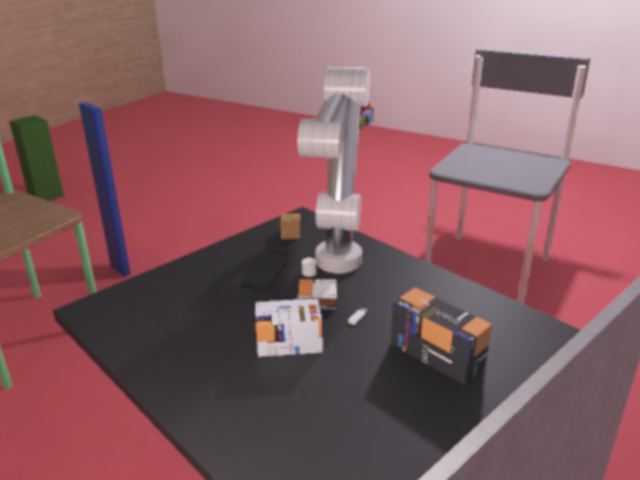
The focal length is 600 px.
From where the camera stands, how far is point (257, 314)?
3.632 ft

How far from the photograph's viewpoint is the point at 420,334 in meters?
1.082

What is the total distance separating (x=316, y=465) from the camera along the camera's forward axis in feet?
2.943

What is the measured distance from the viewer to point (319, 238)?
1522mm

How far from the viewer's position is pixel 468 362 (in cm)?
102.8

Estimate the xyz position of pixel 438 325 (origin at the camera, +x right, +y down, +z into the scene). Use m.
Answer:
(0.204, 0.147, 1.043)

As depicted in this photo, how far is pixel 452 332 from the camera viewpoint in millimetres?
1026

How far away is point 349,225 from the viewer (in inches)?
52.07

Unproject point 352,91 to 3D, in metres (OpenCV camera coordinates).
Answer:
(0.069, -0.318, 1.287)

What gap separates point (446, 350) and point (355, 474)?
0.923 ft

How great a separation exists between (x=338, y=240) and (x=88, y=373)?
1114 mm

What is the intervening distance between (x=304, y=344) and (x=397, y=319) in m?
0.178

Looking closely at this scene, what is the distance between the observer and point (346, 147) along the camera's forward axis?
1.309 m

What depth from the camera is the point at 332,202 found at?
1318 mm

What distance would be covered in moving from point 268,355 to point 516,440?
19.12 inches

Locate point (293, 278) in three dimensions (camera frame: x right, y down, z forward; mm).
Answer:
(-60, 88, 1354)

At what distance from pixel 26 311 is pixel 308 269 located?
1466 mm
